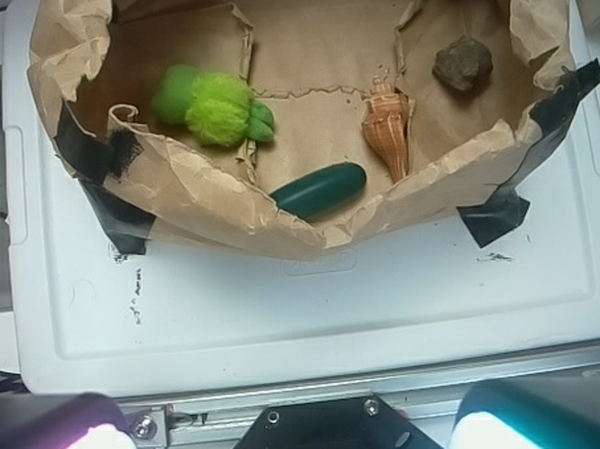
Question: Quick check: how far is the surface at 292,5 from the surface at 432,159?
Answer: The distance separating the surface at 292,5 and the surface at 432,159 is roughly 5.8 in.

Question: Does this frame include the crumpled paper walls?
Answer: yes

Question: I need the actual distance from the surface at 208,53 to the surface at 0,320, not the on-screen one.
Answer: Between the surface at 208,53 and the surface at 0,320, the distance is 9.5 in.

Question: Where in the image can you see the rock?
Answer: 461,66

